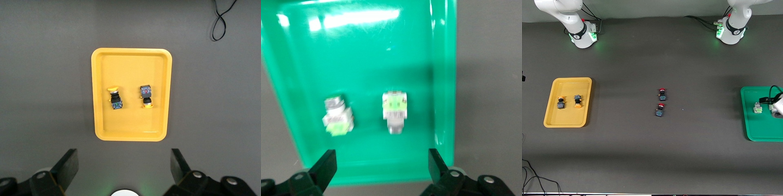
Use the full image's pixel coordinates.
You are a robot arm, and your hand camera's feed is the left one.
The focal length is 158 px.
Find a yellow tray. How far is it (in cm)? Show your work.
Position in the image: (130, 55)
Edges: (130, 141), (132, 48)
Size in the image = sqrt((132 - 130)^2 + (141 - 48)^2) = 93 px
Physical size: about 33.6 cm
Distance = focal length * physical size / size in the image = 158 * 33.6 / 93 = 57.1 cm
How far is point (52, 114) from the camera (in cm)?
60.4
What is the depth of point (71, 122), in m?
0.611
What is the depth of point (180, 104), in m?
0.583
